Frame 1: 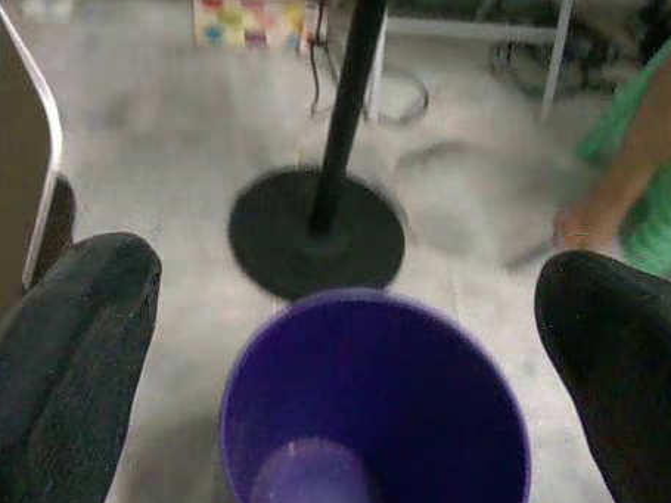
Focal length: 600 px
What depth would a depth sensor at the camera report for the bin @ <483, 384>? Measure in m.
Estimated at 0.576 metres.
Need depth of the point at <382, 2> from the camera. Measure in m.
Around 0.678 metres.
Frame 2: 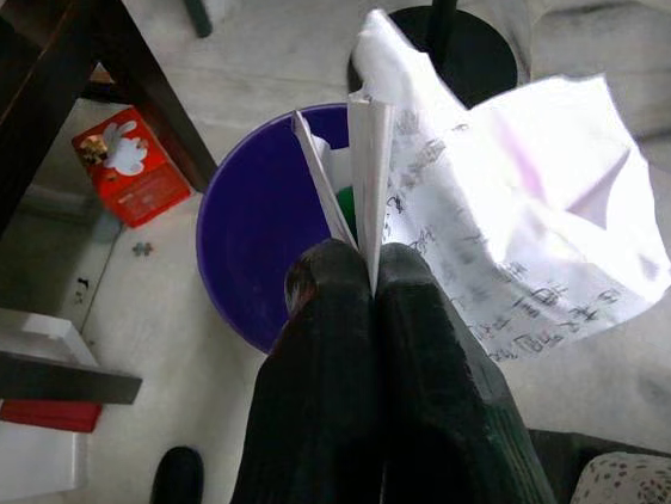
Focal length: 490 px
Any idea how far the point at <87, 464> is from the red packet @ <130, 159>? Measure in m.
Straight line: 0.443 metres.
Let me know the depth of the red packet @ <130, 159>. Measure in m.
I'd say 0.709 metres.
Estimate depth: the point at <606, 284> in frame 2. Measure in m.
It's about 0.108 metres away.
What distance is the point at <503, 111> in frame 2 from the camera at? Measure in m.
Its depth is about 0.120 metres.
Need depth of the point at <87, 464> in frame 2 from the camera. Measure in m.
Close to 0.691 metres.
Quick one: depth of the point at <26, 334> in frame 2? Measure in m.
Roughly 0.591 metres from the viewpoint.
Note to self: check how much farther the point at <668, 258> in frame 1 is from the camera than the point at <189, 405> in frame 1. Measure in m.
Looks like 0.272 metres.
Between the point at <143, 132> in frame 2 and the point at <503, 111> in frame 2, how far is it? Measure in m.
Just about 0.703 metres.
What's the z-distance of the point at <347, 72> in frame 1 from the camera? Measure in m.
Close to 0.750 metres.
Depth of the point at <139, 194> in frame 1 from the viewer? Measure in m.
Depth: 0.970 metres.
